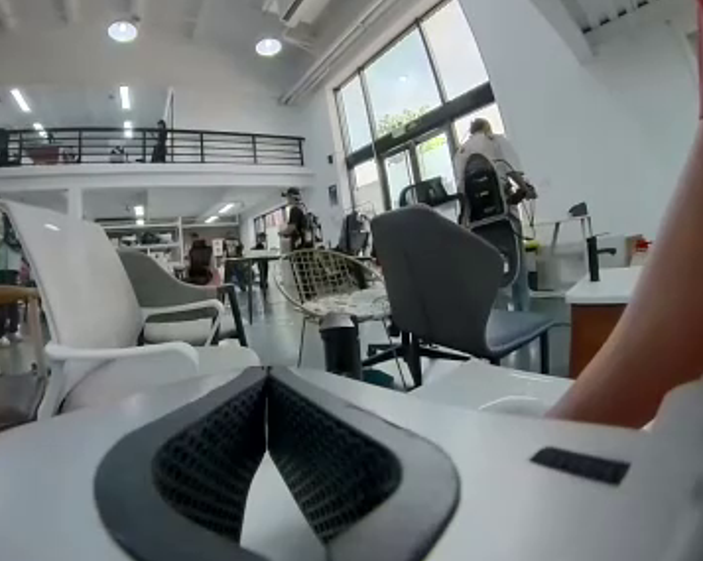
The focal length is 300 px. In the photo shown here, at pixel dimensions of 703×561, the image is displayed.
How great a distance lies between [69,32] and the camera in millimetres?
1997

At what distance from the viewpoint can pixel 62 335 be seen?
0.44 meters

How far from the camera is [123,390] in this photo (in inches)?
20.55

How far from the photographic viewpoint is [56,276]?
1.545 ft

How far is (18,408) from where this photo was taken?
0.37 metres

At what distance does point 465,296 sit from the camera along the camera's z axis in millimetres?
939
